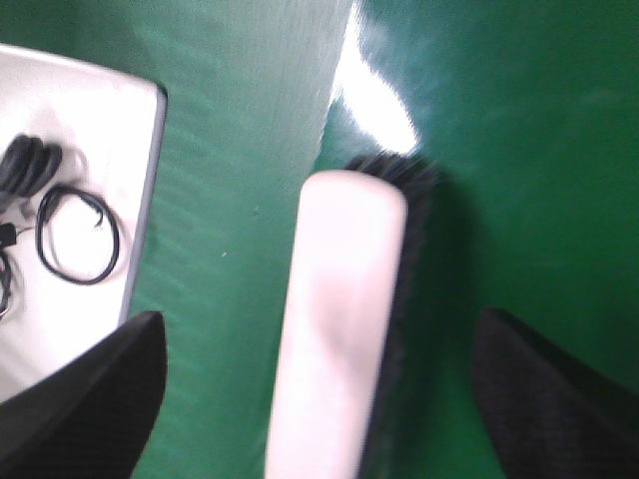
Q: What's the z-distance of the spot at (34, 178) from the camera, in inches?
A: 10.7
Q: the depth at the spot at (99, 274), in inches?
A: 11.2
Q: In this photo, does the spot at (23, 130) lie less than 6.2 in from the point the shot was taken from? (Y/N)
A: N.
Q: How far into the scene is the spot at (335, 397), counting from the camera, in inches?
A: 7.3
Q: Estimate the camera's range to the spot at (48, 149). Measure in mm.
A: 272
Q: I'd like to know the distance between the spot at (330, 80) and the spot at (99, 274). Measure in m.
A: 0.174
